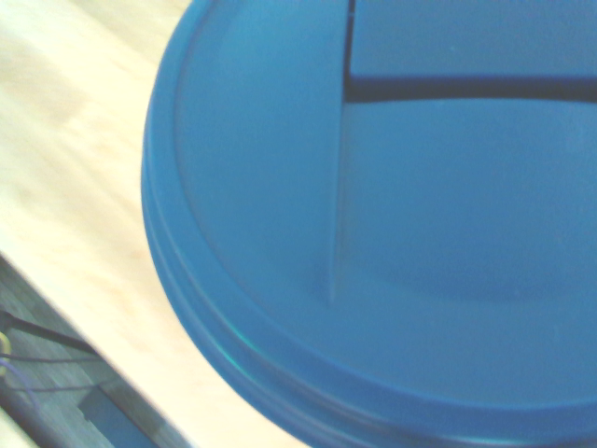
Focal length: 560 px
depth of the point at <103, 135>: 0.482 metres
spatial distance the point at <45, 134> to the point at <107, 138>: 0.058 metres
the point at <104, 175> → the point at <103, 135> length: 0.037 metres
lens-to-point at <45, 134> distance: 0.490 metres
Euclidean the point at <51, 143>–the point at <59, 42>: 0.099 metres
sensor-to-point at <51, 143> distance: 0.487 metres
